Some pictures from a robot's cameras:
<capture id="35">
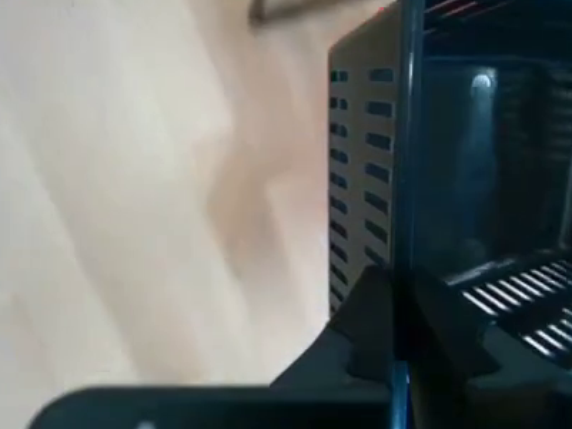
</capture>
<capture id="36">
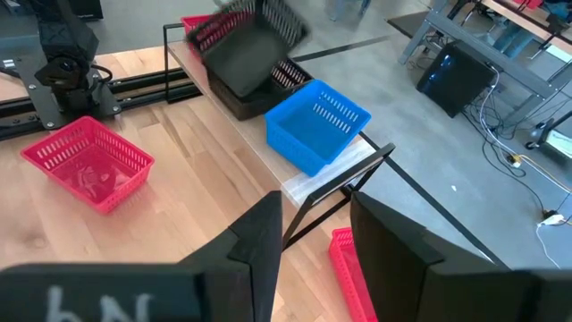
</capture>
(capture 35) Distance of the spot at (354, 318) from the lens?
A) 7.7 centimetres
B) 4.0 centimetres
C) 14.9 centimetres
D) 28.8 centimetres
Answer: A
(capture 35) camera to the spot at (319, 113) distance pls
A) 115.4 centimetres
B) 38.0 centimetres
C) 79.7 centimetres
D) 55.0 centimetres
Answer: B
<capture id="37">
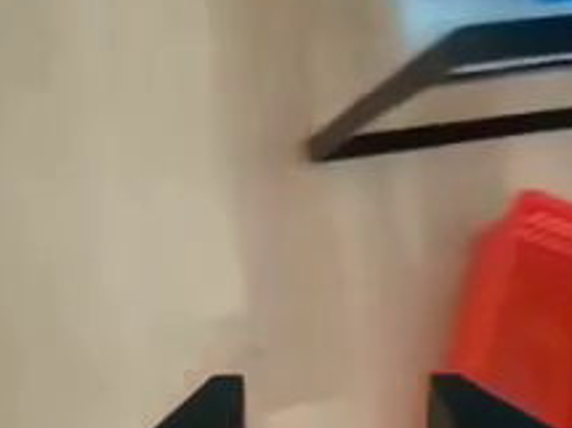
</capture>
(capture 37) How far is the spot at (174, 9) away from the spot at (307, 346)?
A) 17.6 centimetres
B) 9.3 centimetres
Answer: A
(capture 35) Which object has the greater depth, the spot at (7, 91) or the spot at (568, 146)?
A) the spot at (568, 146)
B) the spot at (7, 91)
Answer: B
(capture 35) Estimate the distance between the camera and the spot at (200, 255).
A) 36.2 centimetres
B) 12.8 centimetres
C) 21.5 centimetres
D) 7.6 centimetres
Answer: A
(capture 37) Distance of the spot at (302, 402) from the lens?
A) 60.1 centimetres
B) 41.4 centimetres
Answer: B
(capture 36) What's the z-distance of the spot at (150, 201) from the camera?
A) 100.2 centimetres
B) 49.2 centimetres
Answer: B
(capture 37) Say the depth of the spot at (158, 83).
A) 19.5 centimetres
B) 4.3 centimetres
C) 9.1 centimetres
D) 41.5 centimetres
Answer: D
